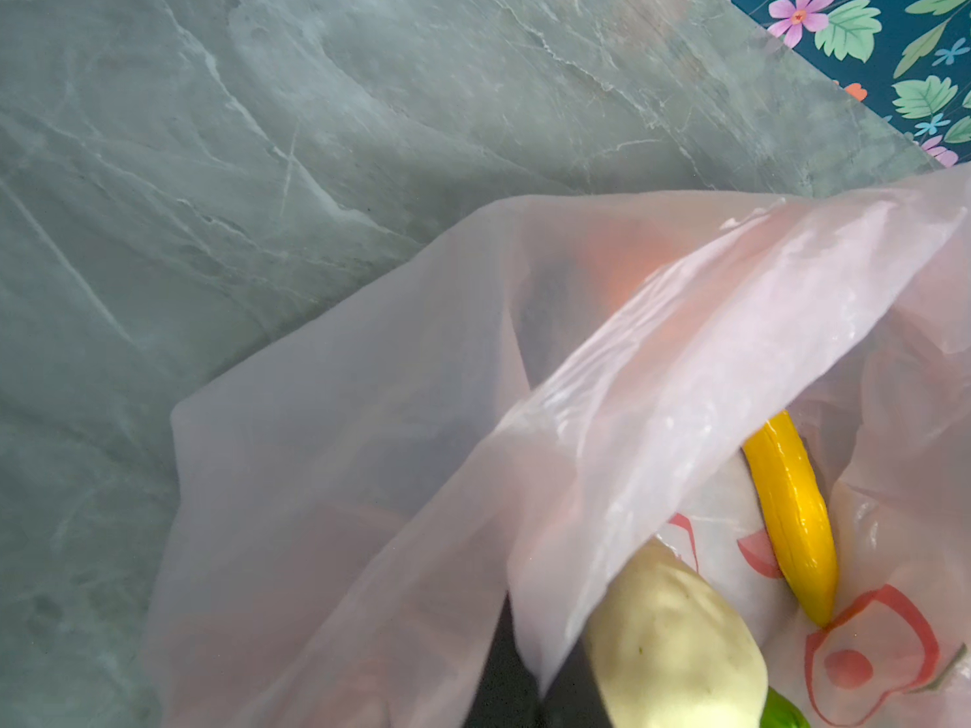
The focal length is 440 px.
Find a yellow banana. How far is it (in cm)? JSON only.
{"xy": [794, 509], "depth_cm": 22.2}
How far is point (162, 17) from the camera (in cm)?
15.8
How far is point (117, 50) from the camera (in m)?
0.149
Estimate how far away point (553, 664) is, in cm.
6.7
